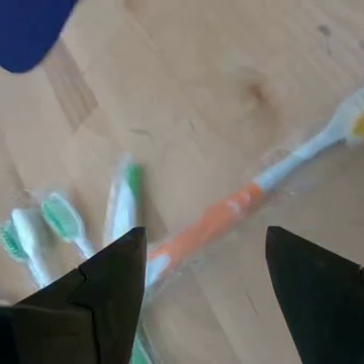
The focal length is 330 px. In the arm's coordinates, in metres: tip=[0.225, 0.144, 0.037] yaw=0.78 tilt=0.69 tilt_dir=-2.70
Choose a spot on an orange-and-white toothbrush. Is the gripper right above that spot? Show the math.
Orange-and-white toothbrush: pixel (283, 173)
Where the gripper would land: (245, 220)
Error right in the image ≈ 0.014 m
Error up in the image ≈ 0.020 m
Image right, in the arm's axes = (cos(yaw), sin(yaw)) = (cos(0.78), sin(0.78)) = (0.711, 0.703)
Image up, in the arm's axes = (-sin(yaw), cos(yaw)) = (-0.703, 0.711)
Move = error right × image right + error up × image up = 0.014 × (0.711, 0.703) + 0.020 × (-0.703, 0.711) = (-0.004, 0.024) m
New position = tip + move = (0.225, 0.144) + (-0.004, 0.024) = (0.221, 0.168) m
Length of the move = √((-0.004)² + 0.024²) = 0.024 m
Lined up (within 0.02 m)? 0.024 ≥ 0.02, so no
